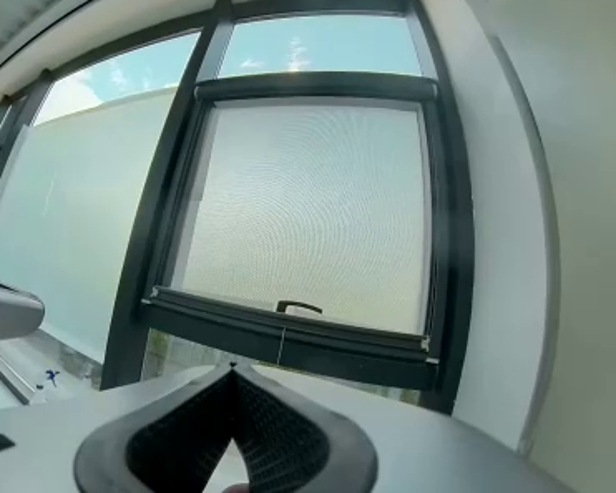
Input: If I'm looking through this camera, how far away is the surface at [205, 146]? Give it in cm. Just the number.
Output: 84
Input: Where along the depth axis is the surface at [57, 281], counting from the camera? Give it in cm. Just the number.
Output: 75
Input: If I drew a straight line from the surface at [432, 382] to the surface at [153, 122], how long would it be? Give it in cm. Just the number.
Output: 133
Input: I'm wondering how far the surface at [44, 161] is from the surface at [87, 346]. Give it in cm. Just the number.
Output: 119
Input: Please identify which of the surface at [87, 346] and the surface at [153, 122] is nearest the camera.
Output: surface at [87, 346]
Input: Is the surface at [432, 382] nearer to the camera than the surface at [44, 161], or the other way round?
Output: surface at [432, 382]
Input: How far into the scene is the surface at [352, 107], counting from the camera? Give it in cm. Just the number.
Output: 86
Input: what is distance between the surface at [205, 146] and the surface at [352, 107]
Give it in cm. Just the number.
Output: 56
